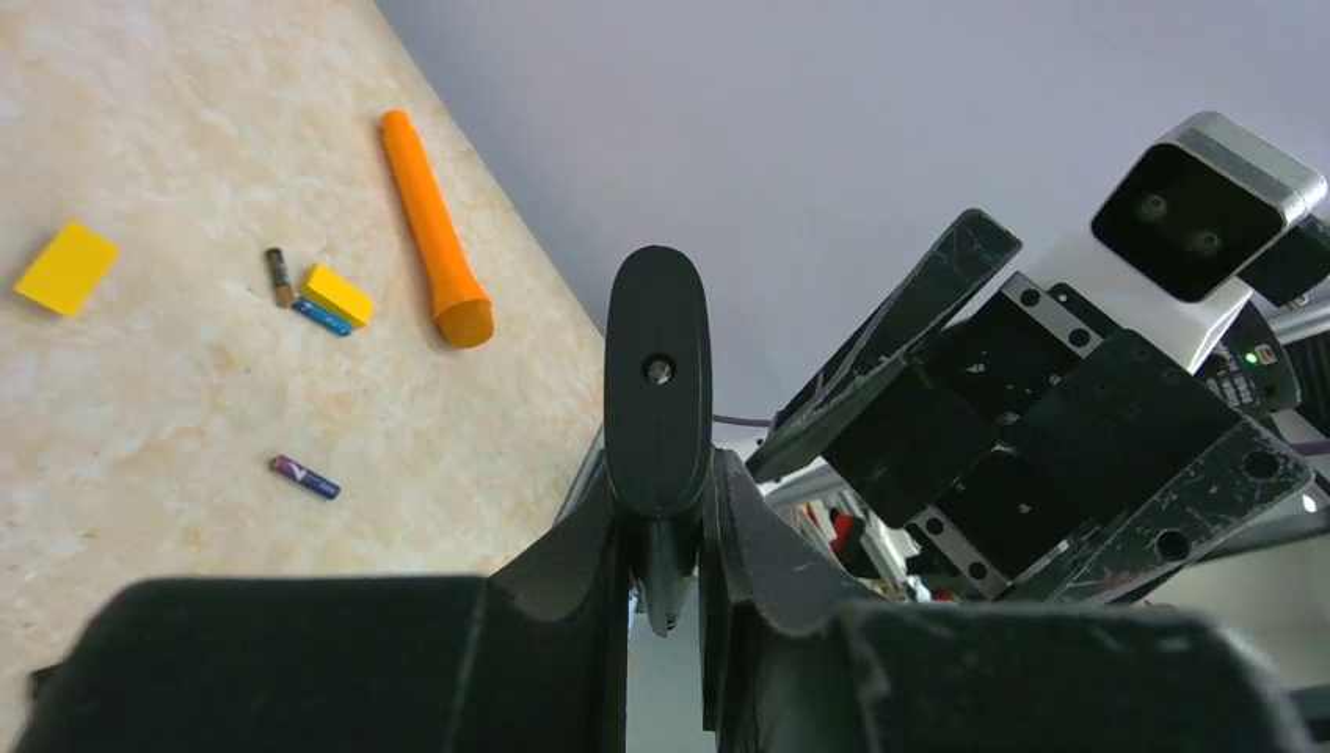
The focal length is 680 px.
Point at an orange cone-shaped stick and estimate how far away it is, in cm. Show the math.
Location: (430, 220)
Endpoints: (381, 121), (477, 345)
Size in the image = √((477 − 381)² + (345 − 121)²) = 244 px
True size ≈ 22.9 cm
Distance from the camera = focal length × true size / size in the image = 680 × 22.9 / 244 = 63.8 cm
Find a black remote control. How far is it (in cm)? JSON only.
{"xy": [659, 369], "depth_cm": 9.5}
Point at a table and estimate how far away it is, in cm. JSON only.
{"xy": [188, 392], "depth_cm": 38.8}
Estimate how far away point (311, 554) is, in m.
0.414
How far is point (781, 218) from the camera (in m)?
0.801
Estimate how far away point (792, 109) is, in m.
0.738
